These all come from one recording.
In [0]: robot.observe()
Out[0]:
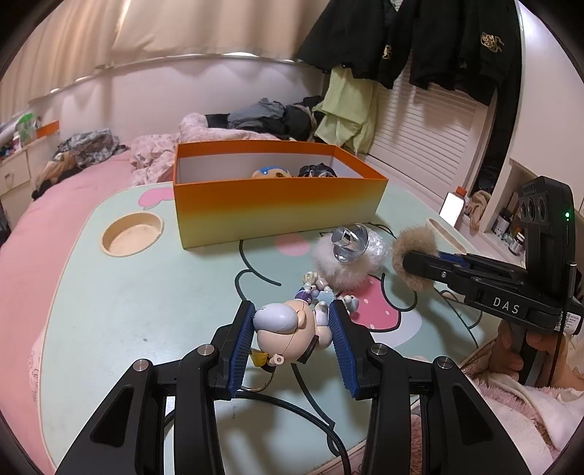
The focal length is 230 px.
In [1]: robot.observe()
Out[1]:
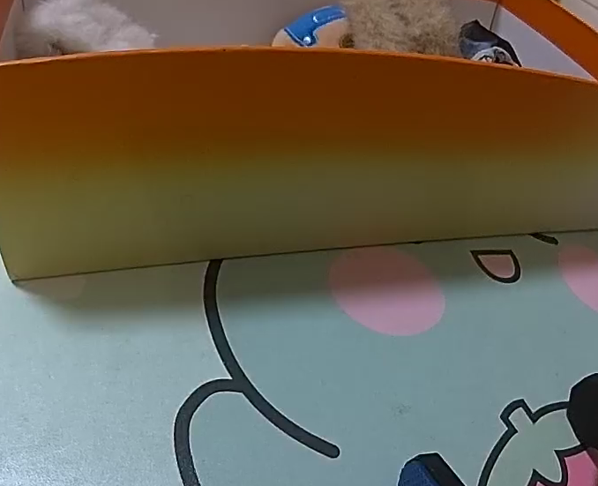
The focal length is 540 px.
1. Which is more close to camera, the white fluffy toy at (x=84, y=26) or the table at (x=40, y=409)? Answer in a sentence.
For the white fluffy toy at (x=84, y=26) versus the table at (x=40, y=409), closer to the camera is the table.
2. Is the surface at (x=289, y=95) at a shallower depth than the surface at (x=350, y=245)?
Yes.
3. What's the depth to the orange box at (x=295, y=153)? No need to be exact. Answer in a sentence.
From where the picture was taken, the orange box at (x=295, y=153) is about 5 inches away.
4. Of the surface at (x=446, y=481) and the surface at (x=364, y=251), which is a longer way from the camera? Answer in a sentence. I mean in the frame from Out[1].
Comparing the surface at (x=364, y=251) and the surface at (x=446, y=481), the more distant object is the surface at (x=364, y=251).
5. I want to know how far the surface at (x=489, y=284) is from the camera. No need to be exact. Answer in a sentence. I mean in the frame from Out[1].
The surface at (x=489, y=284) lies at roughly 7 inches from the camera.
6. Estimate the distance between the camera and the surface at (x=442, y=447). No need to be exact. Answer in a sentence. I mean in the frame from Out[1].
The distance between the camera and the surface at (x=442, y=447) comes out to 5 inches.
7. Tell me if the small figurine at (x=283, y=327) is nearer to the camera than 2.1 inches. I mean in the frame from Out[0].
No.
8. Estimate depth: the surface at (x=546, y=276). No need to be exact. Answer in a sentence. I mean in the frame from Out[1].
The picture puts the surface at (x=546, y=276) at a depth of 7 inches.
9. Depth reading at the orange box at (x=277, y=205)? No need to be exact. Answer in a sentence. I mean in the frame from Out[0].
Measured from the camera, the orange box at (x=277, y=205) is 8 inches away.
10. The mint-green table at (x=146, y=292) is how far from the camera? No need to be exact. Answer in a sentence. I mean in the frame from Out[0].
Looking through the camera, the mint-green table at (x=146, y=292) is about 6 inches away.
